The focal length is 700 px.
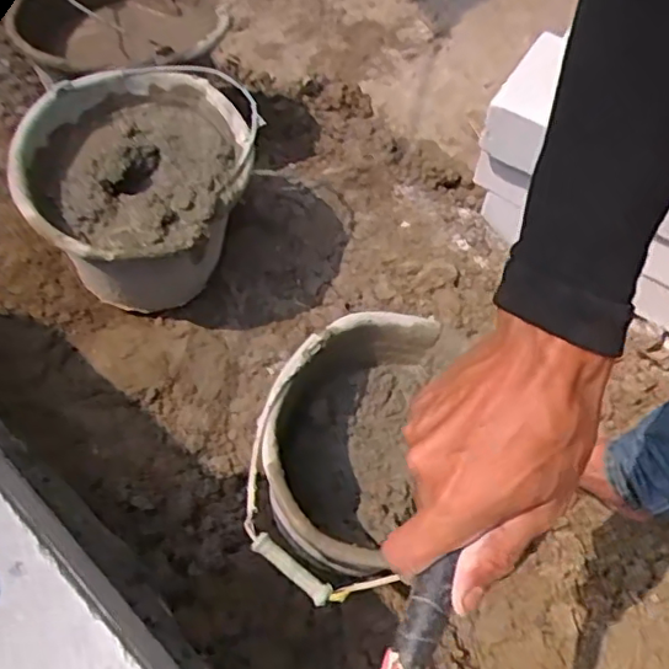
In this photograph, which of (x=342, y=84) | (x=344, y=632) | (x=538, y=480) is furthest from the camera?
(x=342, y=84)

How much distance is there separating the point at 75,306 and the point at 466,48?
0.856 m

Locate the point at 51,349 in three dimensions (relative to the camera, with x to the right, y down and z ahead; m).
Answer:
(-0.345, 0.019, 0.861)

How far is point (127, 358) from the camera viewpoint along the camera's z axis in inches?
34.09

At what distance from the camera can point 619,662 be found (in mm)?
754

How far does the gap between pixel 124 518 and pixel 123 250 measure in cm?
28.9

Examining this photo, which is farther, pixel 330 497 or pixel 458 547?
pixel 330 497

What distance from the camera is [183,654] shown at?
0.553 m

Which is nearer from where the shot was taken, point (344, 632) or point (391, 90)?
point (344, 632)

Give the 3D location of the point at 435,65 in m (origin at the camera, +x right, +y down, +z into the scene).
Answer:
(0.190, -0.502, 1.303)

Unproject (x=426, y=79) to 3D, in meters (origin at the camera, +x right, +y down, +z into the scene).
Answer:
(0.171, -0.477, 1.301)

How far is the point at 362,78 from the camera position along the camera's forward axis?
1288mm

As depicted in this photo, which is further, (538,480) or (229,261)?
(229,261)

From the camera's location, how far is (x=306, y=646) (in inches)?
28.03

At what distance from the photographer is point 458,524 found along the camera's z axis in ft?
1.068

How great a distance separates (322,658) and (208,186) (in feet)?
1.765

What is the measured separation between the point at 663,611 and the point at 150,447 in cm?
62.8

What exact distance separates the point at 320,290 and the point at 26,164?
392mm

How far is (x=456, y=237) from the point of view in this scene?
108.2 centimetres

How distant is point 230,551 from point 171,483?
0.117 metres

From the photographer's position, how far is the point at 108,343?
0.882m

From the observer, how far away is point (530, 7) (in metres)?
1.281

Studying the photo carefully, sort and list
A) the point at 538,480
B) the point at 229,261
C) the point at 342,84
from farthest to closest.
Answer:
the point at 342,84
the point at 229,261
the point at 538,480
